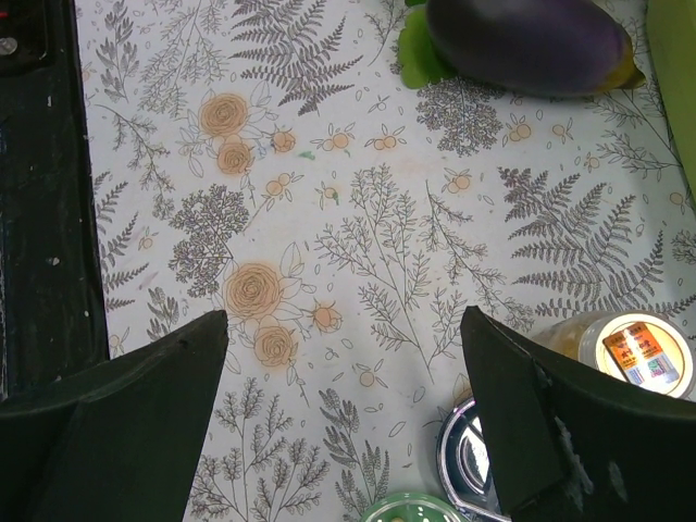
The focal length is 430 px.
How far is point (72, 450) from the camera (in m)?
0.066
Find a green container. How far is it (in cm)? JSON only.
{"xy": [670, 26], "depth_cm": 26.8}
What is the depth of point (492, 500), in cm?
23.0
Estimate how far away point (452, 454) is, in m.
0.239
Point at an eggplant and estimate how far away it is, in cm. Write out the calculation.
Pixel: (542, 48)
Opposite edges: (435, 48), (632, 48)
Size in pixels = 632 - 435 = 197 px
Physical size ≈ 12.2 cm
Depth = focal length * physical size / size in pixels = 430 * 12.2 / 197 = 26.6 cm
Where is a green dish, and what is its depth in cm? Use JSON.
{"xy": [407, 506], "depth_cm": 23.6}
